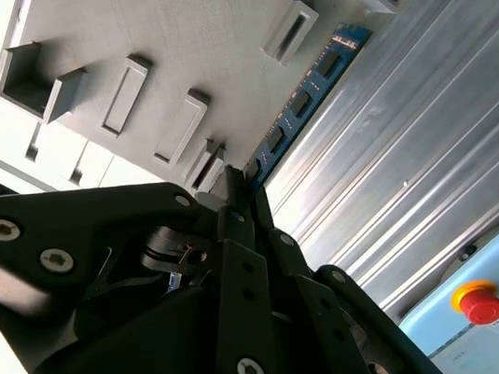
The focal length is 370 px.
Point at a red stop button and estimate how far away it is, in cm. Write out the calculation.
Pixel: (476, 302)
Endpoints: (468, 281), (485, 325)
Apparent span = √((485 - 468)² + (325 - 281)²) = 47 px
Actual span ≈ 3.7 cm
Depth = focal length × actual span / apparent span = 370 × 3.7 / 47 = 29.1 cm
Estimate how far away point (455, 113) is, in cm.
27.3
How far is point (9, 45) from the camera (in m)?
0.261
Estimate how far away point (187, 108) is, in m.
0.264
